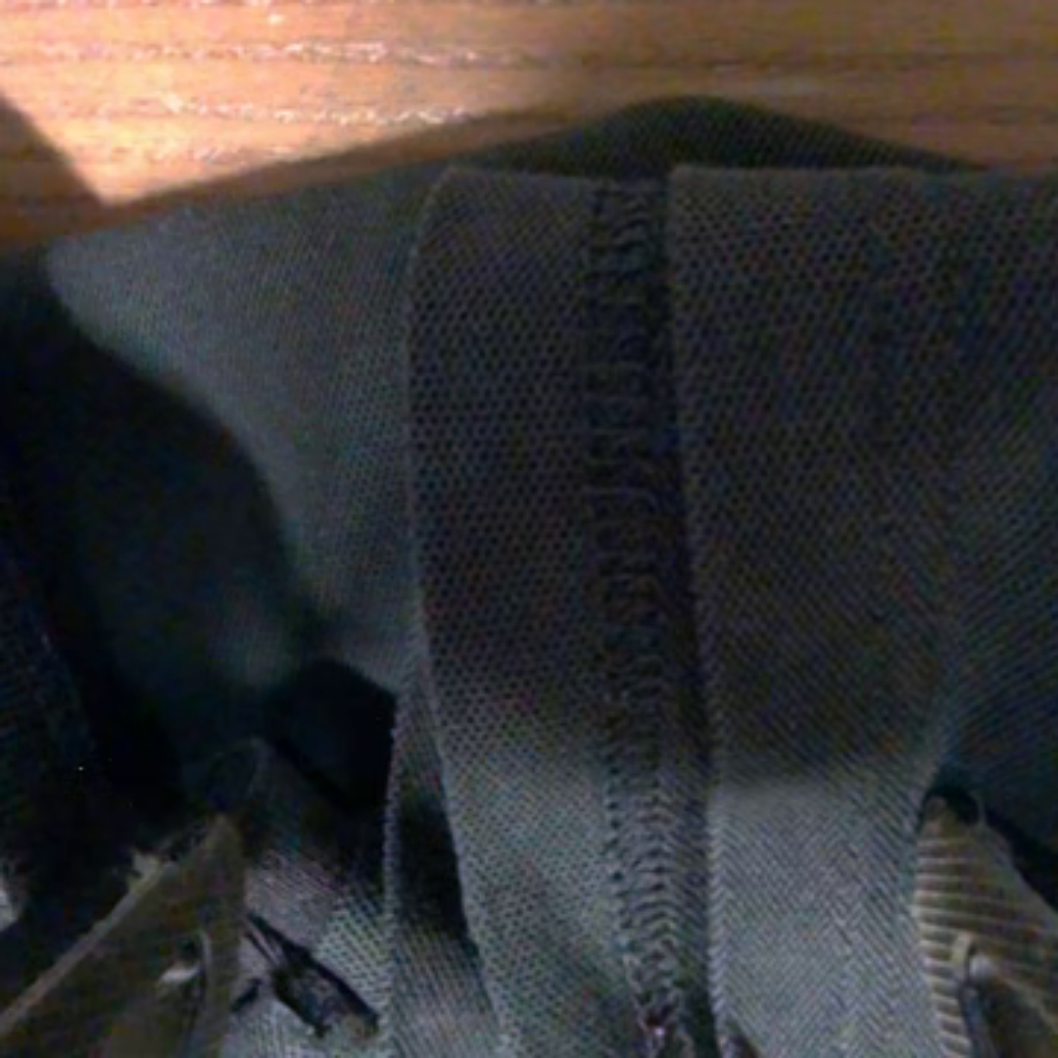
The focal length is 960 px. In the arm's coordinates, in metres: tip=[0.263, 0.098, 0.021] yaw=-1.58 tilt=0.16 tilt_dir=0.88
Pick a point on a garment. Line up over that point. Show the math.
Garment: pixel (695, 474)
Spot straight below the gripper: (571, 875)
Gap right in the picture: about 0.011 m
Gap up in the picture: about 0.041 m
Picture right, in the arm's axes = (cos(yaw), sin(yaw)) = (cos(-1.58), sin(-1.58)) = (-0.009, -1.000)
Picture up, in the arm's axes = (-sin(yaw), cos(yaw)) = (1.000, -0.009)
Move = gap right * picture right + gap up * picture up = 0.011 * (-0.009, -1.000) + 0.041 * (1.000, -0.009) = (0.041, -0.011) m
Target = tip + move = (0.263, 0.098) + (0.041, -0.011) = (0.304, 0.087) m
Distance to move = sqrt(0.041^2 + (-0.011)^2) = 0.042 m
Already lined up (within 0.02 m)? 0.042 >= 0.02, so no
